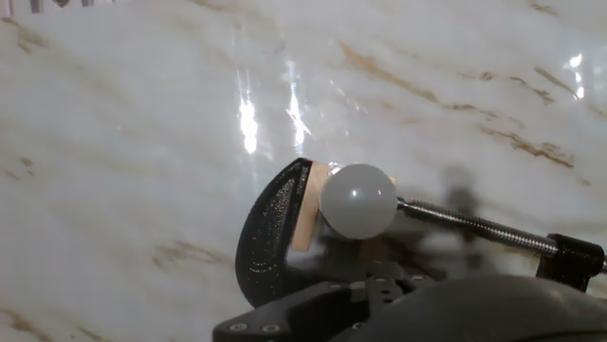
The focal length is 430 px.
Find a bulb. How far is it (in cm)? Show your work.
Location: (358, 189)
Edge pixels: (320, 201), (395, 201)
Size in pixels = 395 - 320 = 75 px
Real size ≈ 4.7 cm
Distance from the camera = focal length × real size / size in pixels = 430 × 4.7 / 75 = 26.9 cm
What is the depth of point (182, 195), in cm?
37.5
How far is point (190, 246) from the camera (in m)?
0.377
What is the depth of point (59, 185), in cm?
37.4
